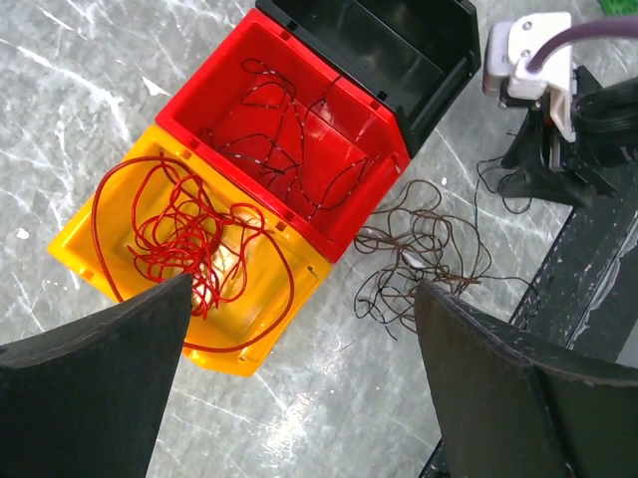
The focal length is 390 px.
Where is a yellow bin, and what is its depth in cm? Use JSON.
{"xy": [231, 324], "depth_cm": 35.7}
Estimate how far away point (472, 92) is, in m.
0.40
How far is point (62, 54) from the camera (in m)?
0.36
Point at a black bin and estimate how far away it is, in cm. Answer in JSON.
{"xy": [411, 52], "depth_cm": 39.5}
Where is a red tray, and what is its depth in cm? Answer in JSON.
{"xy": [226, 115], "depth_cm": 36.8}
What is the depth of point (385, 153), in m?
0.35
